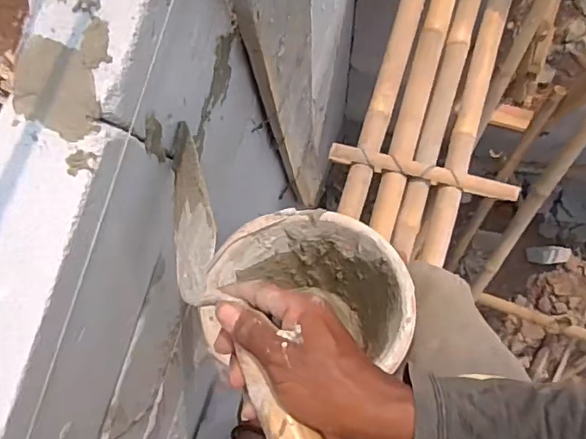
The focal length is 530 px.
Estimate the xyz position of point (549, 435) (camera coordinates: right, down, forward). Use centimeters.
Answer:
(15.0, 12.6, 30.8)

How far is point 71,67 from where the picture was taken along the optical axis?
33.5cm

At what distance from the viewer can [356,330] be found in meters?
0.79

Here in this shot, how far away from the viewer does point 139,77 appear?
14.01 inches

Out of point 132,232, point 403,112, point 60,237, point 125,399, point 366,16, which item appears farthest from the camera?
point 366,16

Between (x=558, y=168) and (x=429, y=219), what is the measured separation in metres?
0.78

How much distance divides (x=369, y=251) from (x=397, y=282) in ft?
0.20

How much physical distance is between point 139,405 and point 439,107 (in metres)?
1.04

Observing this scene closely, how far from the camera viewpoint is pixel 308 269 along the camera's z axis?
2.554ft

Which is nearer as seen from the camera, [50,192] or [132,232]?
[50,192]

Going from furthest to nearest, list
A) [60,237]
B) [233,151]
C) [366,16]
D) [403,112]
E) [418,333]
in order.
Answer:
[366,16] > [403,112] > [233,151] > [418,333] > [60,237]

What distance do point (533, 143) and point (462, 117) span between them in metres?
1.41

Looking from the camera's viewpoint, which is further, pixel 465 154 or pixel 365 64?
pixel 365 64

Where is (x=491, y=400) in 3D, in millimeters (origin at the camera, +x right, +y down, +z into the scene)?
(121, 110, 321)

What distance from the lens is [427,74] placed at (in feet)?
4.43

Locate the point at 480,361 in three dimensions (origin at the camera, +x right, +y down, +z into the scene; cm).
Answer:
(20.4, 15.4, 57.3)

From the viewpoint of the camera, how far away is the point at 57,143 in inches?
13.11

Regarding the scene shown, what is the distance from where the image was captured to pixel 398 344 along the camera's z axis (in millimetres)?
607

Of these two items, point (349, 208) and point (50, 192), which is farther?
point (349, 208)

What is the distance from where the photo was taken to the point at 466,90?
1.36 metres

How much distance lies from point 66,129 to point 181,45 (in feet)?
0.42

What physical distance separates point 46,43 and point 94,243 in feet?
0.43

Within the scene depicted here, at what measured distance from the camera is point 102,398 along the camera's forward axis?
0.50m
